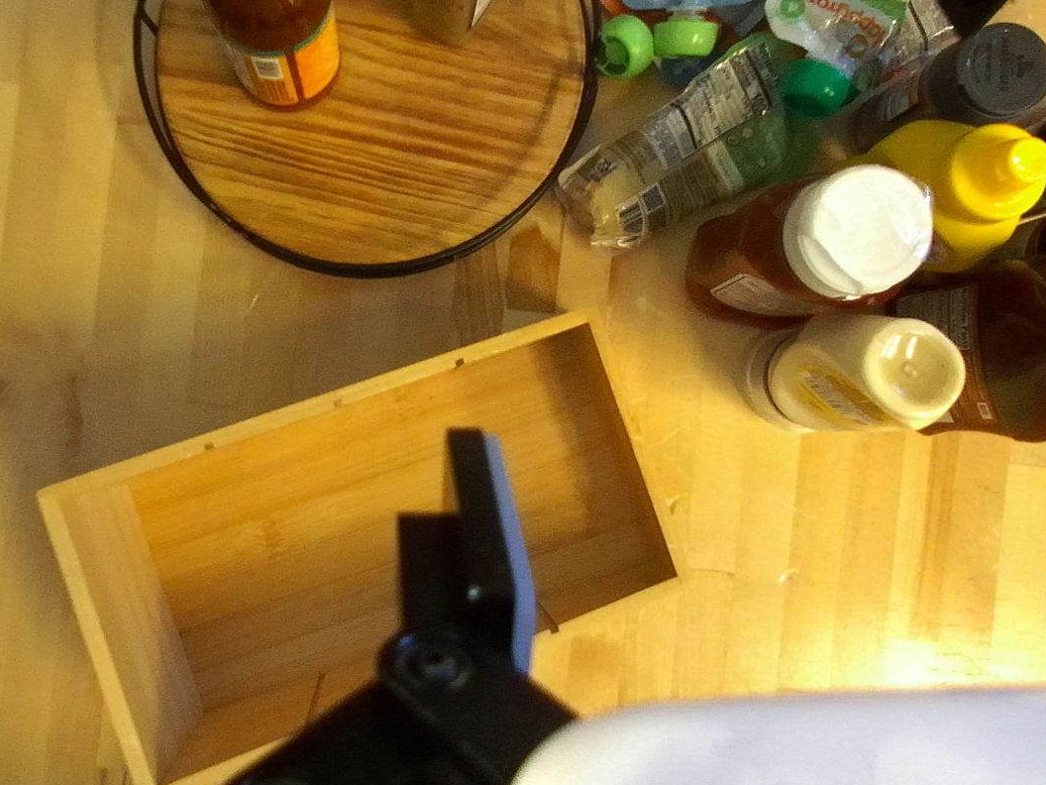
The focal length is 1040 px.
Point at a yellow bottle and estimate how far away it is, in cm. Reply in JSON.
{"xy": [982, 166], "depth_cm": 43.1}
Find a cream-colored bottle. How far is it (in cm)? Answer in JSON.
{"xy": [856, 374], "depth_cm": 43.9}
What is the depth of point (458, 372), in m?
0.562
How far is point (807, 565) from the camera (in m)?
0.567
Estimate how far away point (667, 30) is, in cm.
54.0
